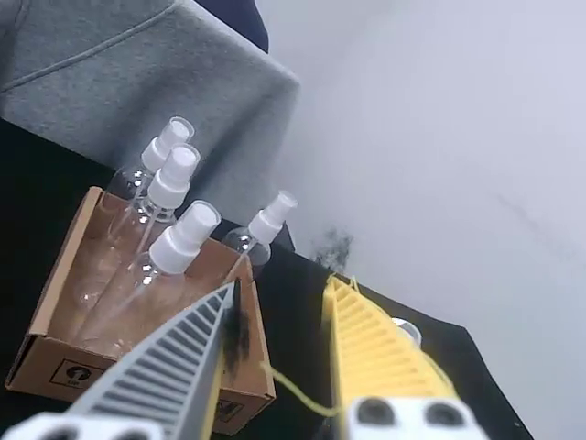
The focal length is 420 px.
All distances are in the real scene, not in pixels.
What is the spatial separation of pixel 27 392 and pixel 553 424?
0.770 meters

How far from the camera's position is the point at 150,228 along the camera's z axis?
287 millimetres

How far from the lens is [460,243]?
905 millimetres

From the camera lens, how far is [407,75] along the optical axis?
1.180 m

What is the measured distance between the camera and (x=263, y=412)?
0.341 metres

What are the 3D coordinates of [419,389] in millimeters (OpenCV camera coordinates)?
(27, 35, 83)

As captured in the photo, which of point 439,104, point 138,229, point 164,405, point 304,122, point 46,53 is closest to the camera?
point 164,405

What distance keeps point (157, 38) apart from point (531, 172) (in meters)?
0.735

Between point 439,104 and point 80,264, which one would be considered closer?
point 80,264

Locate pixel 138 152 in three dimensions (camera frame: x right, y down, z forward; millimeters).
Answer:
(-179, -76, 518)

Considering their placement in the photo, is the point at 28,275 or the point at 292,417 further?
the point at 292,417

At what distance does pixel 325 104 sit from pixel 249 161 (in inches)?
39.11

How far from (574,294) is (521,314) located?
0.314ft

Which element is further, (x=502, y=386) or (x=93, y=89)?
(x=502, y=386)

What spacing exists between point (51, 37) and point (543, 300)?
2.747ft

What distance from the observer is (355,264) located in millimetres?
1139

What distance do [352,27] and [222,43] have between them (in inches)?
45.26

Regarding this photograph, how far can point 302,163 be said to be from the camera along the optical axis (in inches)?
58.89

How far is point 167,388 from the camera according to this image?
0.275 feet

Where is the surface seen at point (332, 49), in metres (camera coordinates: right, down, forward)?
(0.183, -0.601, 1.526)

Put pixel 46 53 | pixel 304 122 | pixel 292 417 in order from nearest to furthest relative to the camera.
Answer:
pixel 292 417
pixel 46 53
pixel 304 122

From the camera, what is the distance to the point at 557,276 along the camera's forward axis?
0.737m

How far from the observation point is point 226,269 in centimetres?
36.4
